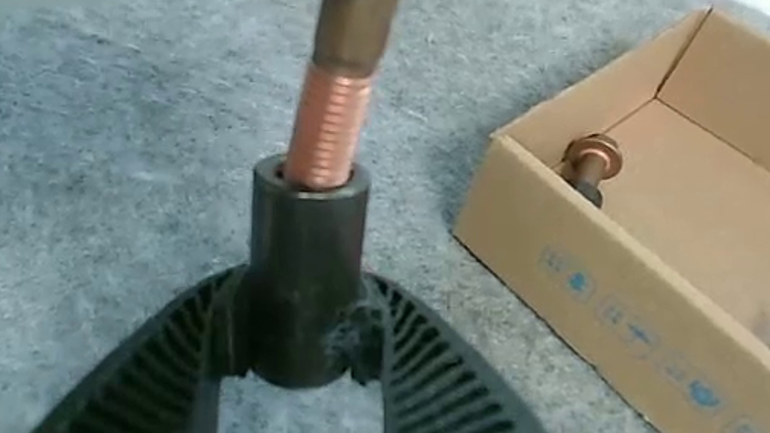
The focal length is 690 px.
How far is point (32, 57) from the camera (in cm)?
29.1
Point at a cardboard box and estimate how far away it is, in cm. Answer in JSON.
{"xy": [677, 285], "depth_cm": 18.5}
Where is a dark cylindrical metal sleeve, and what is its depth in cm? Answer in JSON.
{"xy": [301, 285], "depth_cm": 10.5}
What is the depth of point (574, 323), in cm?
22.0
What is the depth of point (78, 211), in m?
0.239
